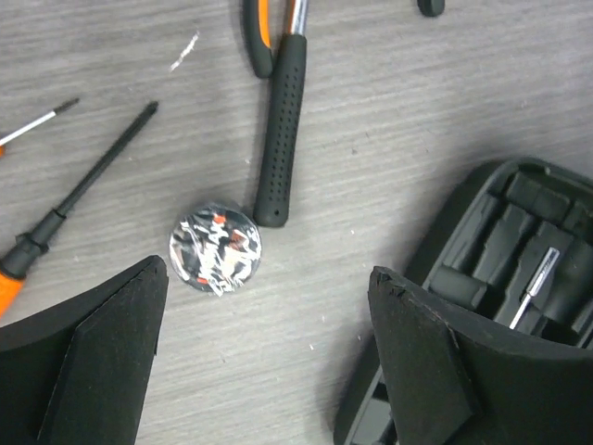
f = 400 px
Is the tool kit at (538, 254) currently positioned right of the claw?

Yep.

Is a 30 millimetres forward movement of the gripper going to undershoot the tool kit with the fingertips?

Yep.

